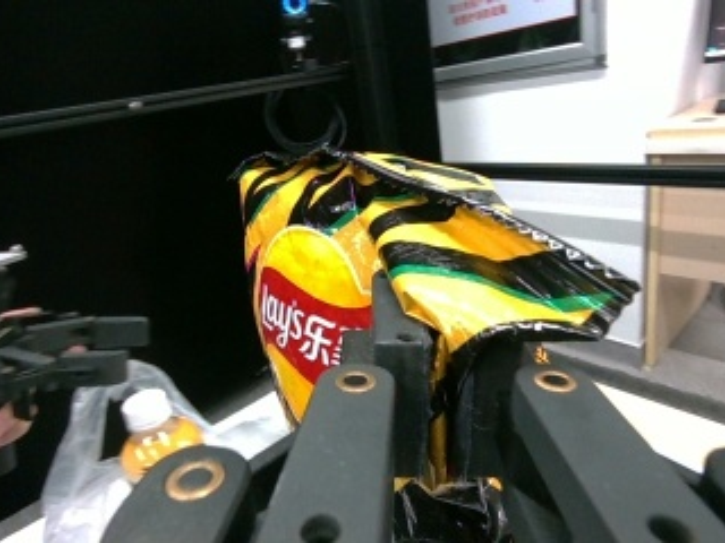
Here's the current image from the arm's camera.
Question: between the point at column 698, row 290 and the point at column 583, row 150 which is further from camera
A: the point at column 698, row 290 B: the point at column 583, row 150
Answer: A

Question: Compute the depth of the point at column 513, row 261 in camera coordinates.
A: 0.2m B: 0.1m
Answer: B

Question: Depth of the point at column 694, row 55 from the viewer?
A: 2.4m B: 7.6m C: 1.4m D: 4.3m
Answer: C

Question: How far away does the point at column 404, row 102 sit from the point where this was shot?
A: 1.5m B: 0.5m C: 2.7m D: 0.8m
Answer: A

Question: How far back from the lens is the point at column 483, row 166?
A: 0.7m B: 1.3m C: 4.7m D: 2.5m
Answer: B

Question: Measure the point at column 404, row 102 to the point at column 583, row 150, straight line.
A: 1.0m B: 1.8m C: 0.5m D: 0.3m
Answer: C

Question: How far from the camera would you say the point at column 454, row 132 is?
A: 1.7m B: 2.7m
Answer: A

